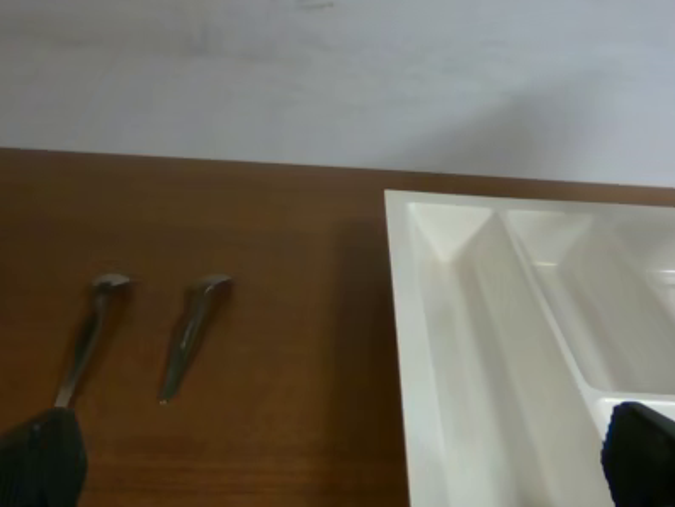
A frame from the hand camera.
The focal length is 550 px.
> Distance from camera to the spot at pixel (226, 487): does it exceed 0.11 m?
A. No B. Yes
B. Yes
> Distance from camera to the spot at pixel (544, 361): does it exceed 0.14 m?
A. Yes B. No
A. Yes
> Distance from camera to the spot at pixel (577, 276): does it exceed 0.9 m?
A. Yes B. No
B. No
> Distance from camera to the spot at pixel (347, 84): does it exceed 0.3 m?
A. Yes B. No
A. Yes
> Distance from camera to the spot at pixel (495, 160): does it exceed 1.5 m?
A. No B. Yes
A. No
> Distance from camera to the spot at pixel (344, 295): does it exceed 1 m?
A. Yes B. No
B. No
